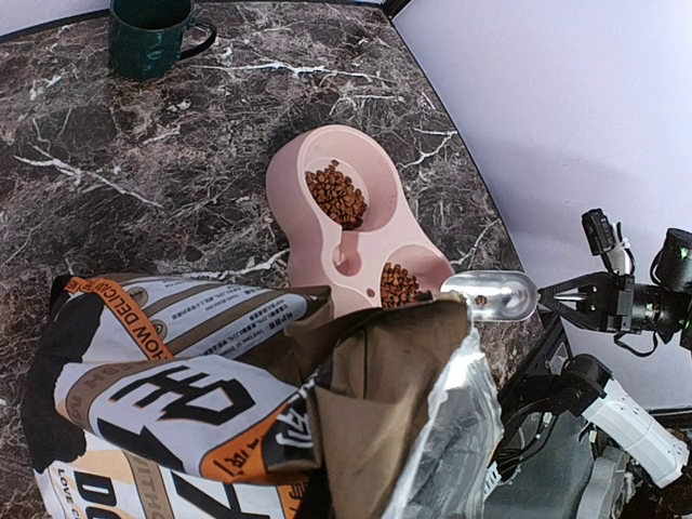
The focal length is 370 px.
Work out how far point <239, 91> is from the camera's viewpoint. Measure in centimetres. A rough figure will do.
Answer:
about 41 centimetres
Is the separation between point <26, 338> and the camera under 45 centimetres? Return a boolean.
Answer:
true
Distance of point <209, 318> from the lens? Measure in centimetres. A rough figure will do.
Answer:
about 18 centimetres
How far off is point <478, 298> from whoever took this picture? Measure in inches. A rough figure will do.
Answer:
about 15 inches
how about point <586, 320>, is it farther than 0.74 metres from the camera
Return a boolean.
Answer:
false
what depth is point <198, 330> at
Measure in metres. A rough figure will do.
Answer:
about 0.17 metres
